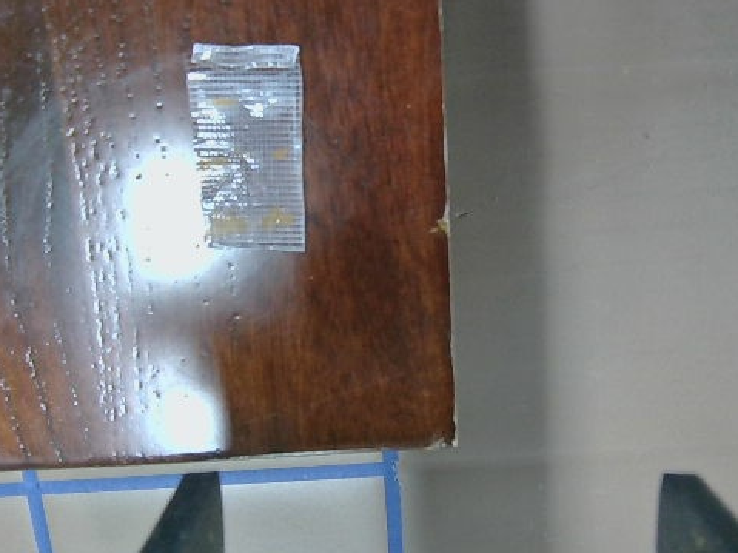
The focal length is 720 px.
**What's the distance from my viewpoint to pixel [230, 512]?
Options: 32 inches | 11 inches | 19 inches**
19 inches

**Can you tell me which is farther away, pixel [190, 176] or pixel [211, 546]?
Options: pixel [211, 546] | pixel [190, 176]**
pixel [190, 176]

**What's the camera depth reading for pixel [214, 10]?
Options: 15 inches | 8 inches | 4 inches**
8 inches

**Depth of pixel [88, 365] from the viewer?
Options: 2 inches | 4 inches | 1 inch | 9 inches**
9 inches

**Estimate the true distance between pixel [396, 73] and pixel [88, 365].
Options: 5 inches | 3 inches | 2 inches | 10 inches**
5 inches

